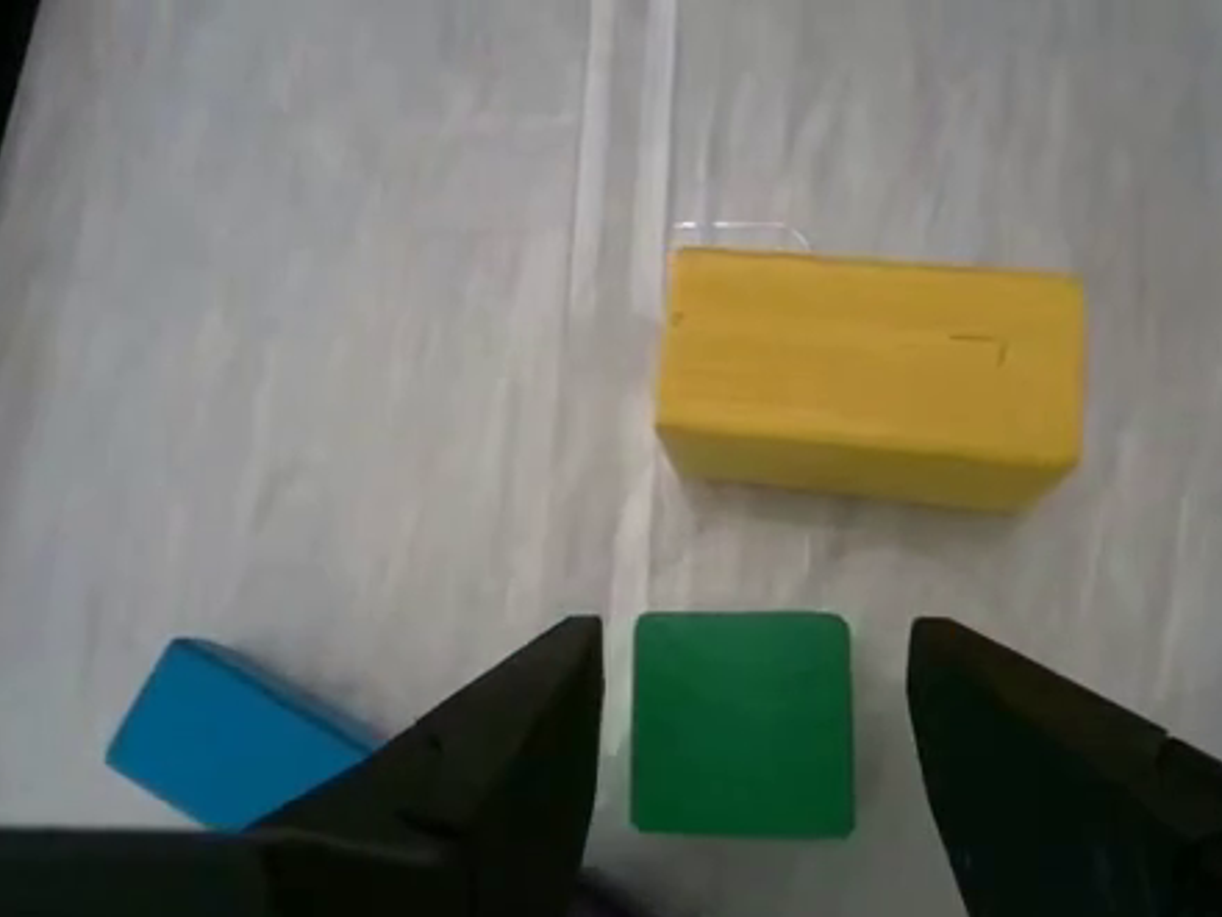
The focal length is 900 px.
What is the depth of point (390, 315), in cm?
17.8
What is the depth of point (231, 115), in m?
0.196
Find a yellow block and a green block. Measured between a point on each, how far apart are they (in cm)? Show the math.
Yellow block: at (865, 376), depth ≈ 12.9 cm
Green block: at (740, 676), depth ≈ 12.4 cm
Difference in the image plane ≈ 4.6 cm
Depth difference = 12.9 - 12.4 = 0.5 cm
Distance = sqrt(difference in the image plane^2 + depth difference^2) = sqrt(4.6^2 + 0.5^2) = 4.6 cm
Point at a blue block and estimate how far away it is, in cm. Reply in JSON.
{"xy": [229, 746], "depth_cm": 14.6}
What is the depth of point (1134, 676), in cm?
14.3
